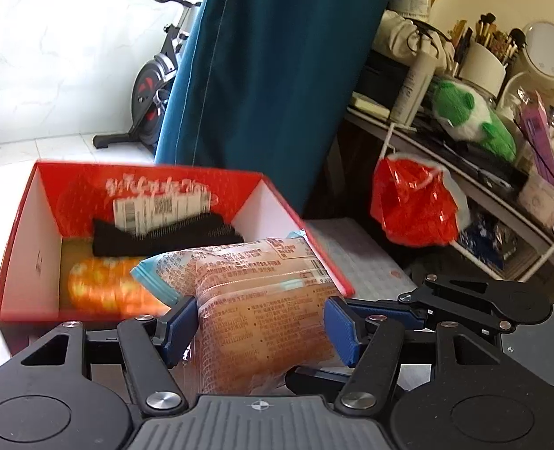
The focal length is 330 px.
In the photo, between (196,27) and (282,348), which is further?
(196,27)

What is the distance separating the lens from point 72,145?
1580 mm

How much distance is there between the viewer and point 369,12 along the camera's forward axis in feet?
1.345

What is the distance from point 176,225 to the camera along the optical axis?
1.374 ft

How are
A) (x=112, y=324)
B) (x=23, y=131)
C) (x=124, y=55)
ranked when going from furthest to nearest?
(x=124, y=55) > (x=23, y=131) > (x=112, y=324)

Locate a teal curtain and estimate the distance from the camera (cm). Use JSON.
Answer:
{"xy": [267, 59], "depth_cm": 44.9}

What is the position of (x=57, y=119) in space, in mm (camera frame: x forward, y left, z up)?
(1555, 1274, 621)

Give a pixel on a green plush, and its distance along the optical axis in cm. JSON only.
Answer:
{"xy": [470, 116], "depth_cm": 50.5}

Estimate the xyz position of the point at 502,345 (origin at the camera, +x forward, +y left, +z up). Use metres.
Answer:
(0.130, -0.115, -0.060)

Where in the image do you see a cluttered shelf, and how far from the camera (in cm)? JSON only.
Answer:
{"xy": [466, 156], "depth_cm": 53.7}

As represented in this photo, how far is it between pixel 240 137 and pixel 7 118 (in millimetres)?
1702

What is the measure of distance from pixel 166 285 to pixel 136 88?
1.858 meters

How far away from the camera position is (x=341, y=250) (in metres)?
0.608

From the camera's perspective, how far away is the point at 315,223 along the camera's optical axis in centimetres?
66.8

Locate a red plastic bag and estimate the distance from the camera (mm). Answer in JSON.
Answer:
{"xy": [413, 205], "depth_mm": 473}

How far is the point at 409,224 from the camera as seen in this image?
0.480 meters

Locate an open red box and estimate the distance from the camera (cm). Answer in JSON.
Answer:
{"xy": [24, 236], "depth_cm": 23.4}

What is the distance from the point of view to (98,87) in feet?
5.354

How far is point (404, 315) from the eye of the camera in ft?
0.561

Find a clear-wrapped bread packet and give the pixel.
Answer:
(267, 280)

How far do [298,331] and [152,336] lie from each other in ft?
0.228

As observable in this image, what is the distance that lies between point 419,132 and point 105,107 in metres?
1.824

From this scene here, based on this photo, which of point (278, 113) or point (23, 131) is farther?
point (23, 131)
